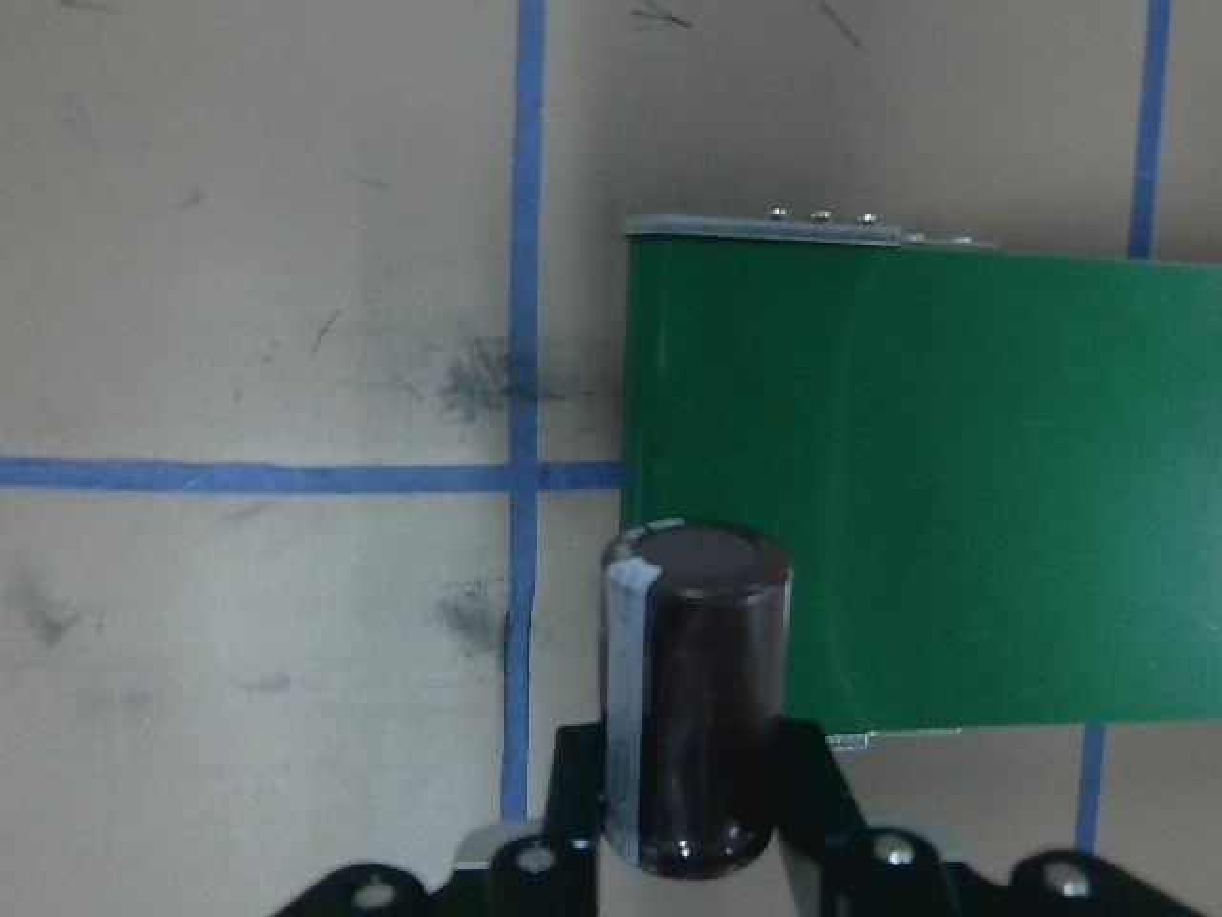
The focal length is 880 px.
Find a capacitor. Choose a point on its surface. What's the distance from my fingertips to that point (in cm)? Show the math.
Where the fingertips would meet: at (684, 779), depth ≈ 16.0 cm
Capacitor: at (694, 591), depth ≈ 12.7 cm
Forward = object depth - fingertip depth = 12.7 - 16.0 = -3.3 cm
Right of the fingertips ≈ -0.1 cm
Down from the fingertips ≈ -3.9 cm
Straight-line distance = sqrt(forward^2 + right^2 + down^2) = sqrt((-3.3)^2 + (-0.1)^2 + (-3.9)^2) = 5.1 cm
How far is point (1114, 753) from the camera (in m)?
0.374
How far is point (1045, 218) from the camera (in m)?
0.345
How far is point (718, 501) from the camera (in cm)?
26.7
